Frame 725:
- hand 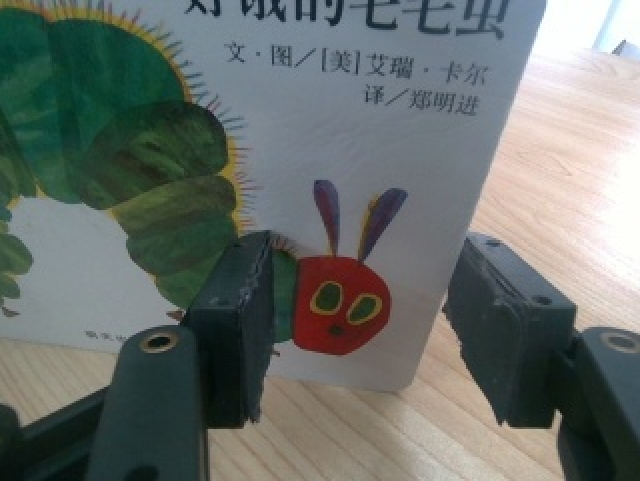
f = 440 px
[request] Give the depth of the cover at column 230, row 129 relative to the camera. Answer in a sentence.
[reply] The distance from the camera to the cover at column 230, row 129 is 3.1 in.
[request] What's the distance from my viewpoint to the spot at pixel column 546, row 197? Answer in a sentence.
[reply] From where the picture was taken, the spot at pixel column 546, row 197 is about 8.8 in away.
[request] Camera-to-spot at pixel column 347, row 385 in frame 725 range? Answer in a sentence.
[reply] By my estimate, the spot at pixel column 347, row 385 in frame 725 is 5.7 in from the camera.
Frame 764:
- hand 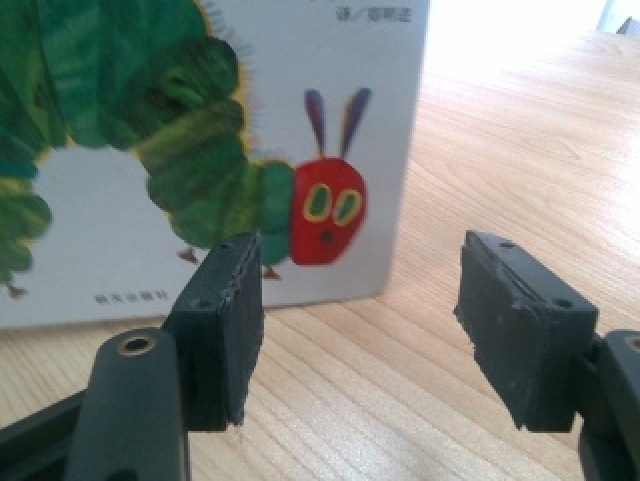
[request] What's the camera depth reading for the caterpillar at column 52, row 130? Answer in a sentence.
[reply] The z-distance from the camera to the caterpillar at column 52, row 130 is 5.0 in.
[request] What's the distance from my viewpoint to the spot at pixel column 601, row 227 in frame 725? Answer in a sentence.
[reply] The estimated depth of the spot at pixel column 601, row 227 in frame 725 from the camera is 8.2 in.
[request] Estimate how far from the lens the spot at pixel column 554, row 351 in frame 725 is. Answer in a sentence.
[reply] The estimated depth of the spot at pixel column 554, row 351 in frame 725 from the camera is 2.8 in.
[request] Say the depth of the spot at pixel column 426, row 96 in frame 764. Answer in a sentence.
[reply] From where the picture was taken, the spot at pixel column 426, row 96 in frame 764 is about 11.6 in away.
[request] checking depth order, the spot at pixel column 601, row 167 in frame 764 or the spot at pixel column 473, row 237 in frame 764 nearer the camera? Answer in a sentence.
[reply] The nearer to the camera, of the spot at pixel column 601, row 167 in frame 764 and the spot at pixel column 473, row 237 in frame 764, is the spot at pixel column 473, row 237 in frame 764.
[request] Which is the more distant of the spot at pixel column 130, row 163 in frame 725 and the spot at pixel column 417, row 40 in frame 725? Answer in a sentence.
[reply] Of the pair the spot at pixel column 130, row 163 in frame 725 and the spot at pixel column 417, row 40 in frame 725, the one farther out is the spot at pixel column 130, row 163 in frame 725.
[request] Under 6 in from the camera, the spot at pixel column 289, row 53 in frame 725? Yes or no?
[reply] yes
